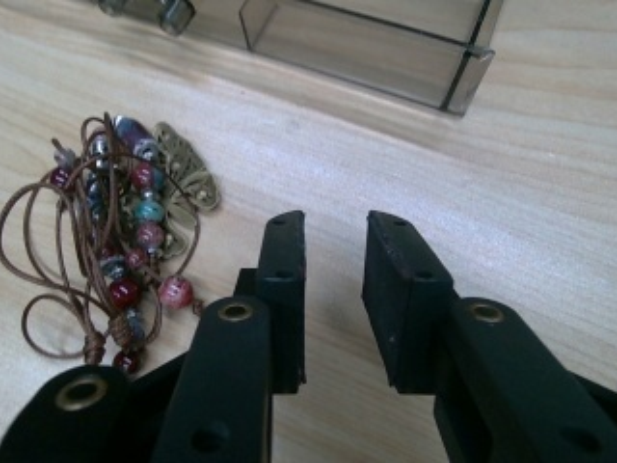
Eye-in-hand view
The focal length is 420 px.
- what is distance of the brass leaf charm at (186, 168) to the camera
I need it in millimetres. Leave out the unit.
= 137
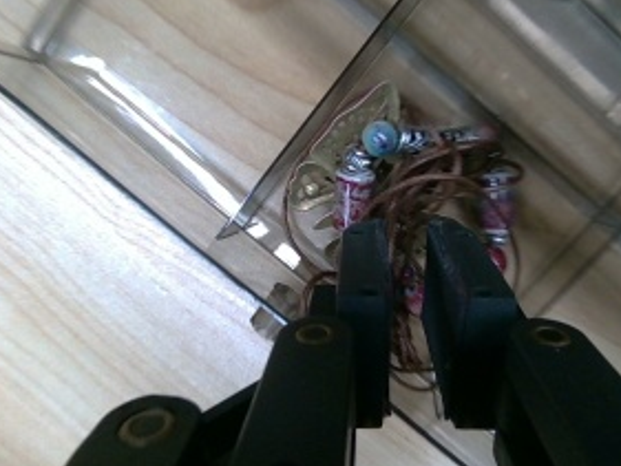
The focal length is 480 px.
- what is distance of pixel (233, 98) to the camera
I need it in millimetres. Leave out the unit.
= 135
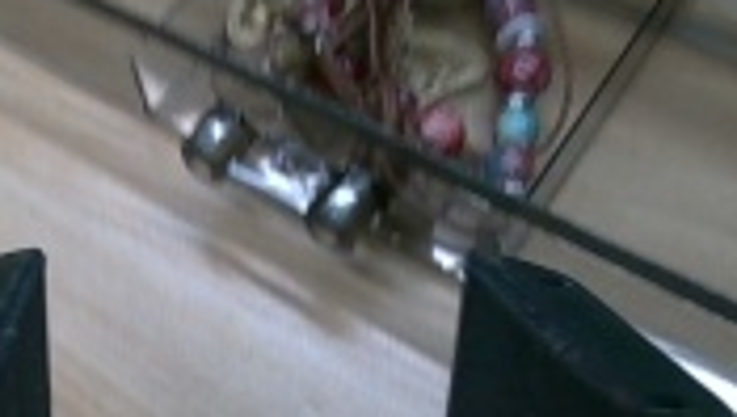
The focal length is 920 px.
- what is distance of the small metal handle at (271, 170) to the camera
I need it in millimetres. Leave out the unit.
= 157
